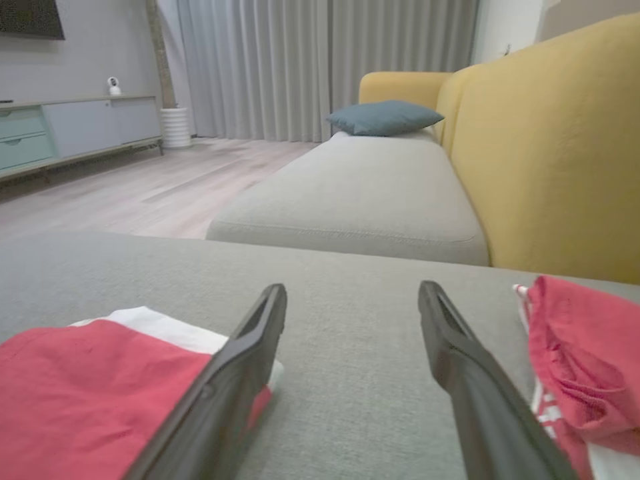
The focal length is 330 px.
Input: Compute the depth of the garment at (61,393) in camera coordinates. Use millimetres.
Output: Around 182 millimetres.
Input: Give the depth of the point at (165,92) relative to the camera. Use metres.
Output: Around 3.334 metres.
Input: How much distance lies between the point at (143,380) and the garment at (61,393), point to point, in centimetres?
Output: Around 4.2 centimetres.
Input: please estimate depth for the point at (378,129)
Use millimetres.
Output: Around 1582 millimetres.
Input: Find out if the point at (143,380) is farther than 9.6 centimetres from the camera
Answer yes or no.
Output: Yes.
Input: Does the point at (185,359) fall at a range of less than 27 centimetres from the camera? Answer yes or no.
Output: Yes.
